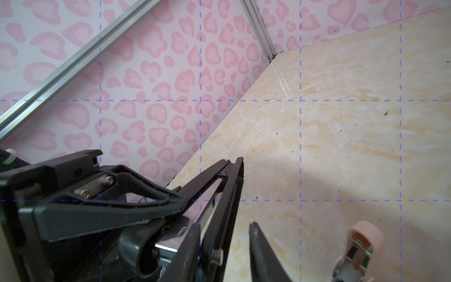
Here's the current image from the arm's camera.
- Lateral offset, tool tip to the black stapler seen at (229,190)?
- 0.6cm right
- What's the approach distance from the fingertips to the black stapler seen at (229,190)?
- Approx. 4.7cm
